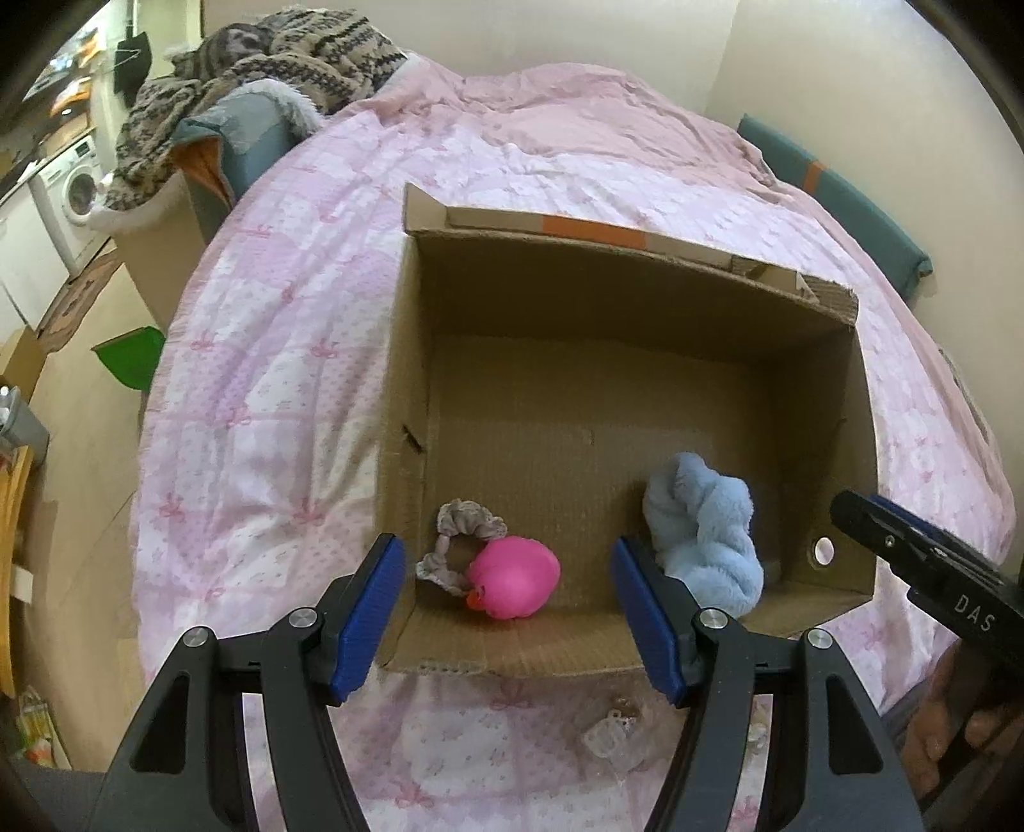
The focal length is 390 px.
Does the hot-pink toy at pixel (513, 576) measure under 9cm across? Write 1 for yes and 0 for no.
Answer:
1
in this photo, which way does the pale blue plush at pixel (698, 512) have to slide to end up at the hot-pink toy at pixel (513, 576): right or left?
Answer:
left
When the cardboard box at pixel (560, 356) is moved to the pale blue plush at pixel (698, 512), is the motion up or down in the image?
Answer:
down
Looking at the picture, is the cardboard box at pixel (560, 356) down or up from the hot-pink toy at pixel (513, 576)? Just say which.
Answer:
up
